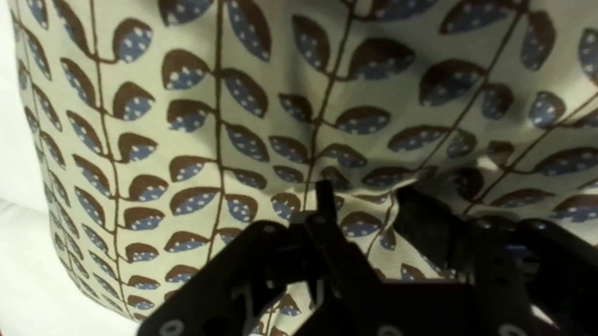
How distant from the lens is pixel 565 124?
0.392 feet

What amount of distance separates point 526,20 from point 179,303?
12.5 centimetres

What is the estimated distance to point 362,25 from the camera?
0.105 m

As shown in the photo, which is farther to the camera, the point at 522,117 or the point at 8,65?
the point at 8,65

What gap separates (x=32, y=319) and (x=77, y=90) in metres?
0.595

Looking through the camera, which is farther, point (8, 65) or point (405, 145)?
point (8, 65)

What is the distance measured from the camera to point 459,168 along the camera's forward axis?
140 millimetres

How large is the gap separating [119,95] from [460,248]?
5.41 inches

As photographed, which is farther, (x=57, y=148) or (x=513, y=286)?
(x=57, y=148)

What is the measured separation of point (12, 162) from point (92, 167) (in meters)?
0.272

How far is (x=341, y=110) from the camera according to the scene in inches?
4.83

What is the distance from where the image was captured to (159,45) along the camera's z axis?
123 mm

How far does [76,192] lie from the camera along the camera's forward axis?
0.188m

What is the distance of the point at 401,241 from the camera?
0.443ft

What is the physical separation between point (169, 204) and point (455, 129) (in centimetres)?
13.7

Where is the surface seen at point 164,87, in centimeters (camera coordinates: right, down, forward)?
(-5.3, -3.2, 13.3)

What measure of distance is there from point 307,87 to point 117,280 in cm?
18.7

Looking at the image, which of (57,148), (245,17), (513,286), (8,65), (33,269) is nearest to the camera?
(513,286)

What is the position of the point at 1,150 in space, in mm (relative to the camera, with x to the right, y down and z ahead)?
(-304, -19, 348)

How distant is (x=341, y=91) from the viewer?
0.118m

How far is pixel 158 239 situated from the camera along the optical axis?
19.3 cm

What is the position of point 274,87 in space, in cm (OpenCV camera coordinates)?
(-1.0, -3.0, 12.5)

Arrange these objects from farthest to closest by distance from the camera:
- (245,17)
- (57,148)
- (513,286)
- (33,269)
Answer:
(33,269) > (57,148) > (245,17) > (513,286)
